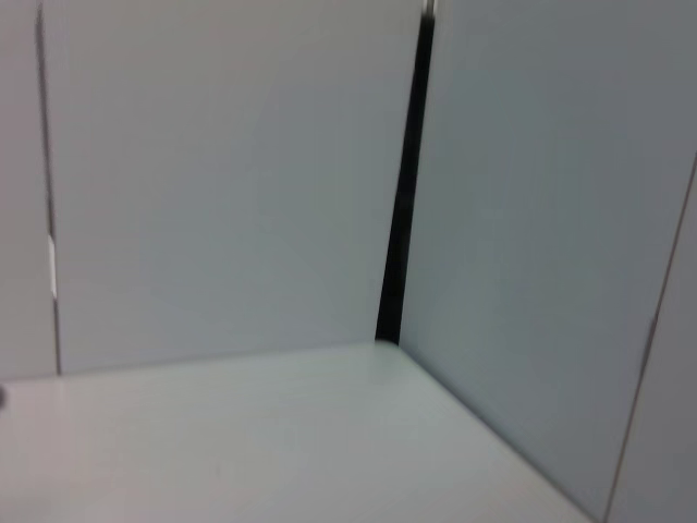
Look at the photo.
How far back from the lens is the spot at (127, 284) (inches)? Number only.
28.4
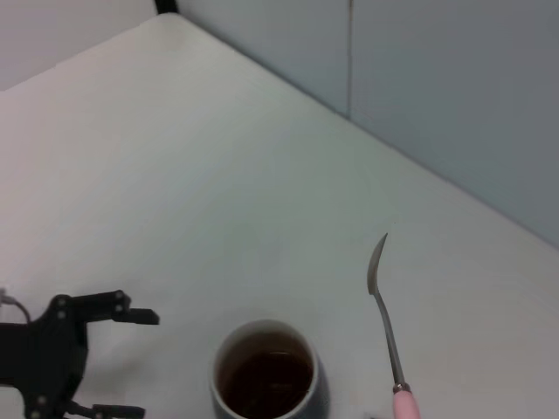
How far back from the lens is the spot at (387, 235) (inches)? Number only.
21.5
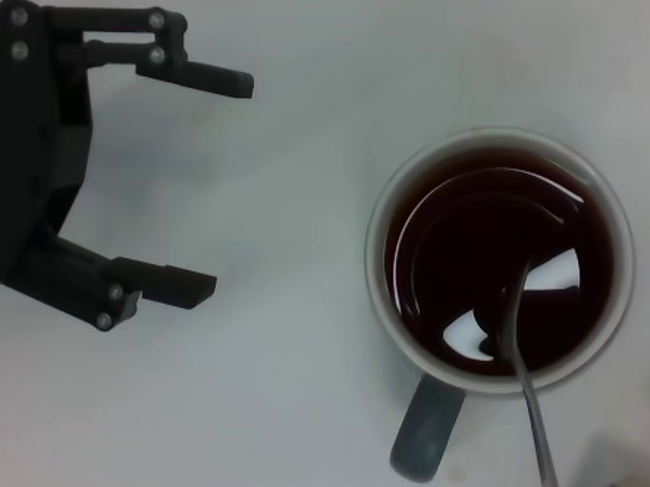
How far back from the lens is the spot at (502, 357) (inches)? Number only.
12.2
